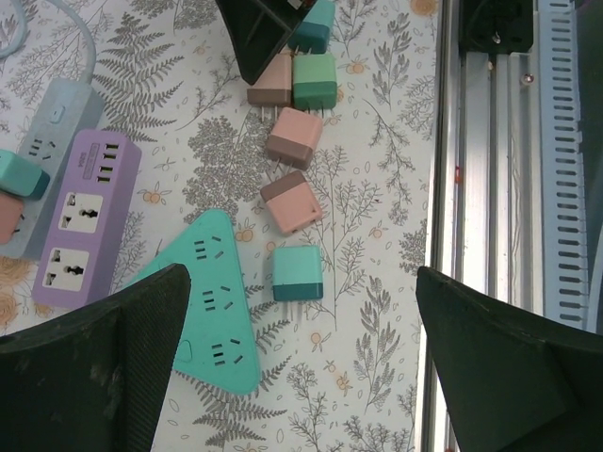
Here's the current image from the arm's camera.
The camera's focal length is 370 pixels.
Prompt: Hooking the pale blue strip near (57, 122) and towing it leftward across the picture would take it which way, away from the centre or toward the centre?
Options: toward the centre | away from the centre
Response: away from the centre

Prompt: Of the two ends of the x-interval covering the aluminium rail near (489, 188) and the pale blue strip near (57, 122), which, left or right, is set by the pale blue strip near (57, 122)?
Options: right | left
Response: left

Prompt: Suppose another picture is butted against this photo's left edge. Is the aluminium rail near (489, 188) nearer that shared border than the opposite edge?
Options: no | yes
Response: no

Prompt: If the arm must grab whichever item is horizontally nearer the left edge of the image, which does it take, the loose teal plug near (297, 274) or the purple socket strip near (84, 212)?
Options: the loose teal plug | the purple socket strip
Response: the purple socket strip

